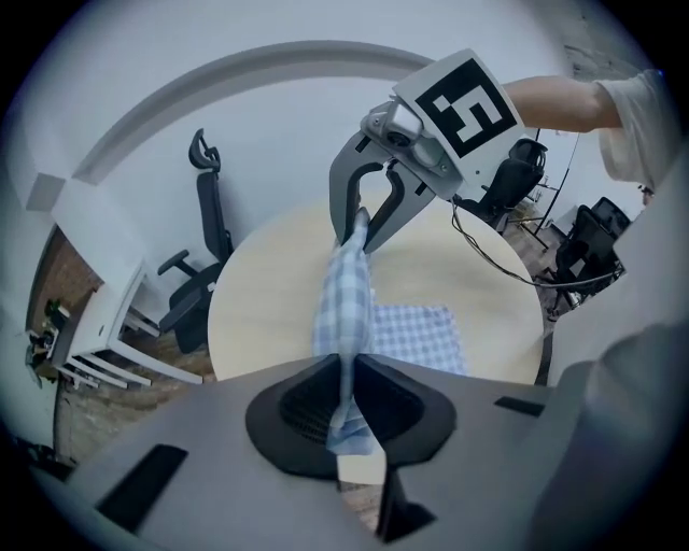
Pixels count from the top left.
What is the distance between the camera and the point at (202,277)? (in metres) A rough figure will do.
Its depth is about 0.85 m.
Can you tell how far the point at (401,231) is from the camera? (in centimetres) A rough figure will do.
Roughly 52 cm from the viewpoint.
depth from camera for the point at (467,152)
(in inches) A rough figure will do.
About 3 in.
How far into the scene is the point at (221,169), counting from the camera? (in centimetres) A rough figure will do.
Around 67 cm.
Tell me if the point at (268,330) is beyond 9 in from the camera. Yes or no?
yes
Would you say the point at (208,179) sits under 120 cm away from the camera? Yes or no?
yes
